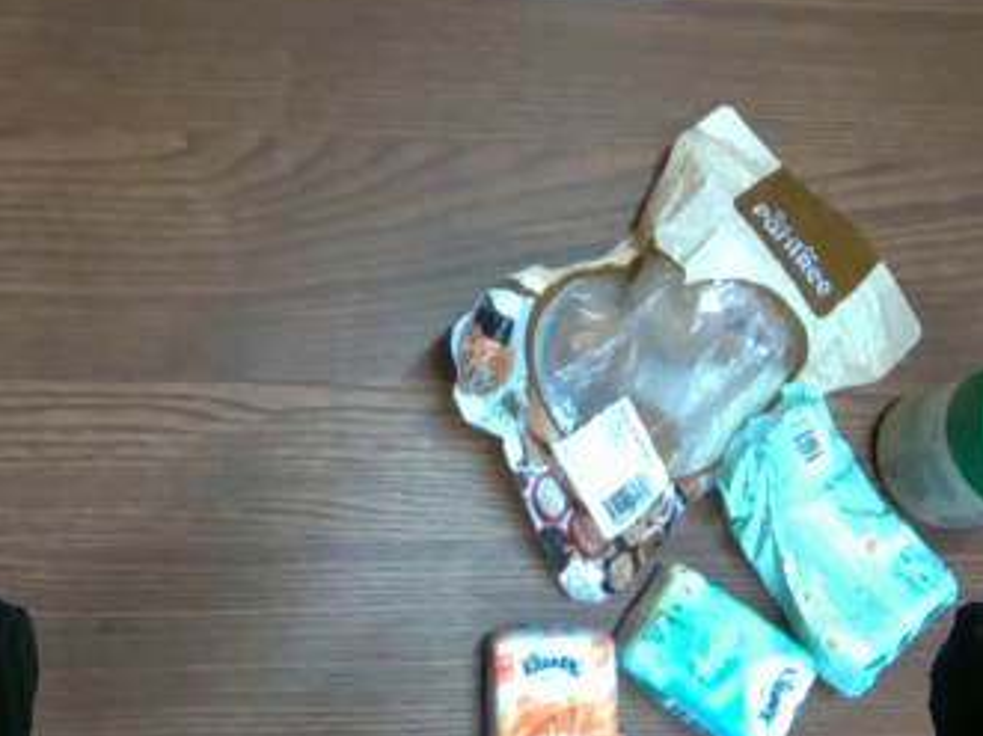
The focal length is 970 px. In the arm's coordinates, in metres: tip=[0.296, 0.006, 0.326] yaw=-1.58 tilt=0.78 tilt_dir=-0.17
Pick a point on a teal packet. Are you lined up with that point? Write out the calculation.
Teal packet: at (859, 583)
Where the gripper would land, going straight down: (345, 619)
Offset right in the picture ≈ 0.221 m
Offset up in the picture ≈ 0.016 m
Picture right, in the arm's axes = (cos(yaw), sin(yaw)) = (cos(-1.58), sin(-1.58)) = (-0.009, -1.000)
Picture up, in the arm's axes = (-sin(yaw), cos(yaw)) = (1.000, -0.009)
Move = offset right · picture right + offset up · picture up = 0.221 · (-0.009, -1.000) + 0.016 · (1.000, -0.009) = (0.014, -0.221) m
Goal = tip + move = (0.296, 0.006) + (0.014, -0.221) = (0.310, -0.215) m
Distance to move = √(0.014² + (-0.221)²) = 0.221 m
Lined up (within 0.02 m)? 0.221 ≥ 0.02, so no
